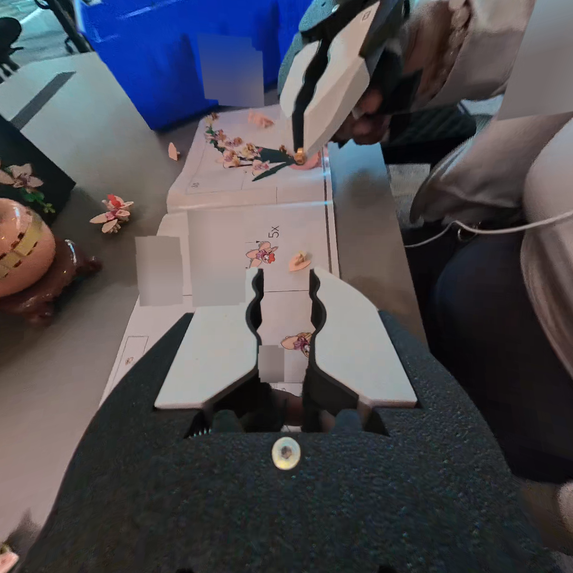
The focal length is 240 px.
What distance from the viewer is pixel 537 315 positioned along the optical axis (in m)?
0.194

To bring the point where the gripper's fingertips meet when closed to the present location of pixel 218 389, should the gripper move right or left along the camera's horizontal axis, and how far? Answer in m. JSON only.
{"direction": "left", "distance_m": 0.019}

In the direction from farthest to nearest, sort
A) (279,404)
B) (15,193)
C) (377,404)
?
(15,193) > (279,404) > (377,404)

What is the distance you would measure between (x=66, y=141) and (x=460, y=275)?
57.7 cm

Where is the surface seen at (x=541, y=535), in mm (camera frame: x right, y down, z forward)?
(202, 197, 191)

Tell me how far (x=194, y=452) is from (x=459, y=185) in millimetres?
347

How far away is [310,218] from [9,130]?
313 mm

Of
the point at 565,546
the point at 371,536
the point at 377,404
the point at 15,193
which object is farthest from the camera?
the point at 15,193

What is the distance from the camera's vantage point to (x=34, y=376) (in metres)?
0.191

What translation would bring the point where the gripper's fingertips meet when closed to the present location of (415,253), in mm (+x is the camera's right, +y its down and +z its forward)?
(178, -37, 188)

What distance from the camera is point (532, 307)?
0.200m

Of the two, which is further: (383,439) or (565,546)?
(565,546)

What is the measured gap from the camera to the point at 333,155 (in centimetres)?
27.0

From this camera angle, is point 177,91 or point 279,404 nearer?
point 279,404

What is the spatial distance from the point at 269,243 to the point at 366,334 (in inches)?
6.20

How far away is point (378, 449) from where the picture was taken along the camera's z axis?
0.050 metres

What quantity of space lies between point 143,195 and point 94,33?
0.259 meters

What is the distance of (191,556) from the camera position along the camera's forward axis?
3.8 cm

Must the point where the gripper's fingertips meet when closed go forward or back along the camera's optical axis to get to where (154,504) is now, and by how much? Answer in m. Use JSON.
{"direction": "back", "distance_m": 0.101}

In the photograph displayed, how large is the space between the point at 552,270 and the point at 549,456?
147 mm

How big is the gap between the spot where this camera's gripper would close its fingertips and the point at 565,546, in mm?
290

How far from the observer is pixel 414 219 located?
360 mm

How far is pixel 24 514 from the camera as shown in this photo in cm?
14.9

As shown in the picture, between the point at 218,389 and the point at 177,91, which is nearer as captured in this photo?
the point at 218,389

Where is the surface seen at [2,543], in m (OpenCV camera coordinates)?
(-0.165, 0.149, 0.140)

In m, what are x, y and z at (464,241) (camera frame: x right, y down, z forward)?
(0.225, -0.057, 0.303)

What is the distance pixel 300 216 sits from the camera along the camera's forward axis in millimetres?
233
